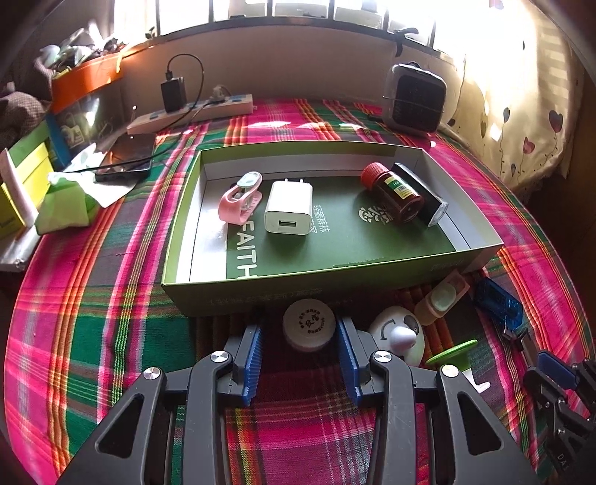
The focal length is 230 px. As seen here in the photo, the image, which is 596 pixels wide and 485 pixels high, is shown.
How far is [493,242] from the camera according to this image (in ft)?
0.465

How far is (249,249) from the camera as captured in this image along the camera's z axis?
0.510ft

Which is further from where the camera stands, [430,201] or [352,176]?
[352,176]

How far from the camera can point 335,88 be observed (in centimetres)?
44.8

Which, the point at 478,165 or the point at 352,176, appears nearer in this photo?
the point at 352,176

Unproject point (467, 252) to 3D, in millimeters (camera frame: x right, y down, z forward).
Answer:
(114, -1, 123)

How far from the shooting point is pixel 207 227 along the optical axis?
16.7 cm

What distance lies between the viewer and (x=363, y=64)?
1.304 ft

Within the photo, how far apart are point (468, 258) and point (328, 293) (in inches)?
4.22

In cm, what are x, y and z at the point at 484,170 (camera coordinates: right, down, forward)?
(35.7, -15.8, 30.8)

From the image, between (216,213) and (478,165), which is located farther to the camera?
(478,165)

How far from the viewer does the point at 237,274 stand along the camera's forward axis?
14.2cm

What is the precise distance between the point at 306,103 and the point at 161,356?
499mm

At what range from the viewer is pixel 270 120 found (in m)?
0.330

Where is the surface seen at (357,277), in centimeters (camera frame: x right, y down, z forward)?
(3.1, 1.2, 11.4)

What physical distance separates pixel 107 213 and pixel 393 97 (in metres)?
0.449

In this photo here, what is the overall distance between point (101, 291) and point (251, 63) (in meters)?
0.536

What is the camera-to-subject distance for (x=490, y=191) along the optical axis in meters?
0.255

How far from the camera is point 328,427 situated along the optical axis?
0.090m

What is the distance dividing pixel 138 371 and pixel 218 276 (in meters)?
0.082

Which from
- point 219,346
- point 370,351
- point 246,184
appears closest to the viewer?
point 370,351

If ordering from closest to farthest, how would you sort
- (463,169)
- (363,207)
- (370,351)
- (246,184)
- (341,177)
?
(370,351) → (246,184) → (363,207) → (341,177) → (463,169)

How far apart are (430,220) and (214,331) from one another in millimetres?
190
